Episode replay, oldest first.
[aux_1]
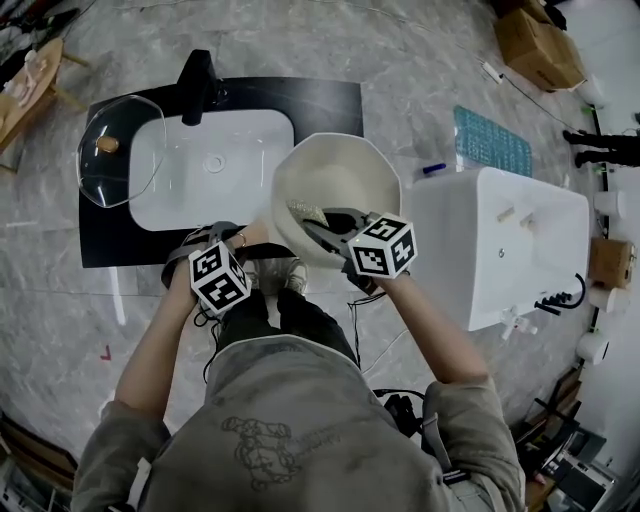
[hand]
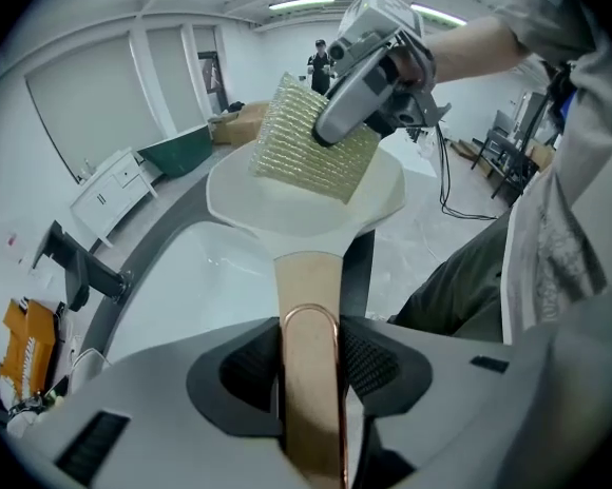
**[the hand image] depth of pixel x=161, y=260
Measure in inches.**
About 10.2 inches

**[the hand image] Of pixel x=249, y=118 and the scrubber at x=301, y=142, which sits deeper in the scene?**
Pixel x=249, y=118

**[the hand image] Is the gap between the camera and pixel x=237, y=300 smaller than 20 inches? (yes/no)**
Yes

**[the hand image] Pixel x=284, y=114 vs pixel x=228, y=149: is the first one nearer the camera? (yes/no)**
Yes

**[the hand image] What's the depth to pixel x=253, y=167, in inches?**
About 4.8 inches

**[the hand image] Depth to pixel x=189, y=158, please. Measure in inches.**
About 77.3 inches

